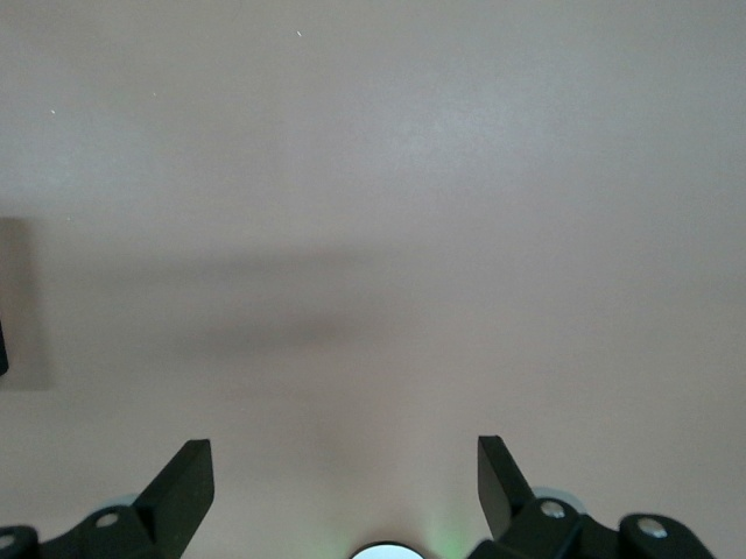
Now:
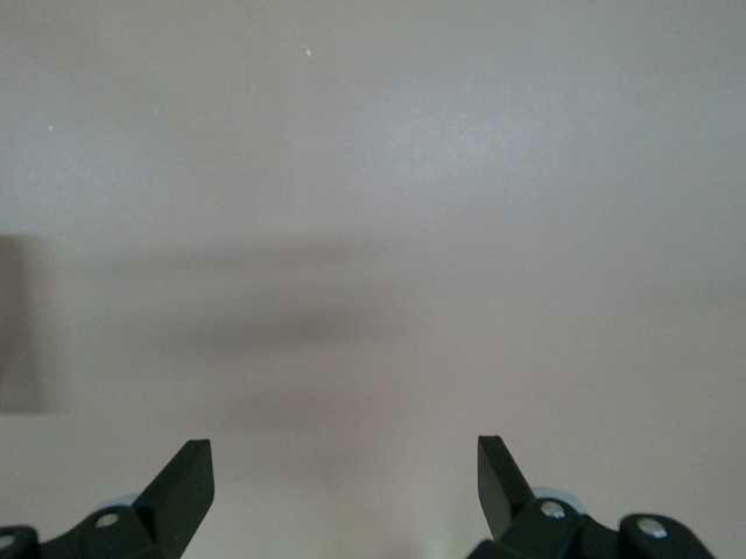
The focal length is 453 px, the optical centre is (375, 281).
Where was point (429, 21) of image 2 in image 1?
[415, 0]
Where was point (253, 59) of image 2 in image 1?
[246, 41]
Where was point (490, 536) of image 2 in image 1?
on the gripper
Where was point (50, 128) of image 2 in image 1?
[53, 111]
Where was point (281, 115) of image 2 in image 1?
[274, 95]
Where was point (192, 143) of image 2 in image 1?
[190, 124]
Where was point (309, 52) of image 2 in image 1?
[300, 33]
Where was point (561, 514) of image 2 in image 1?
on the gripper
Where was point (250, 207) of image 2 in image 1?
[246, 185]
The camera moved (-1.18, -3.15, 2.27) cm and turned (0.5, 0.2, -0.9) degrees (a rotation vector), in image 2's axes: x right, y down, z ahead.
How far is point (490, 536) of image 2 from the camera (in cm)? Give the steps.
Same point in image 1: it moves with the camera, so can't triangulate
Depth by eye ≈ 66.0 cm
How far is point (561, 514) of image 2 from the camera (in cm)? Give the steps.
Same point in image 1: it moves with the camera, so can't triangulate
Depth by eye ≈ 10.2 cm
